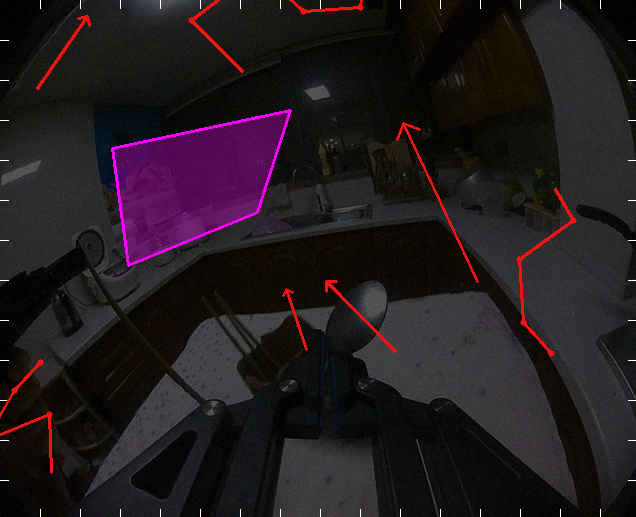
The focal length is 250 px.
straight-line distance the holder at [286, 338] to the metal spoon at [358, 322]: 9.7 in
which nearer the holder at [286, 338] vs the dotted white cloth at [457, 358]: The holder
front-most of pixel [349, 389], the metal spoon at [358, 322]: Pixel [349, 389]
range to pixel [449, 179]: 57.2 in
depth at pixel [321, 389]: 3.1 in
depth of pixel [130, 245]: 53.2 in
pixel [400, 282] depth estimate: 51.8 in
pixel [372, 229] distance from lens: 48.2 in
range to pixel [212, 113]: 68.2 in
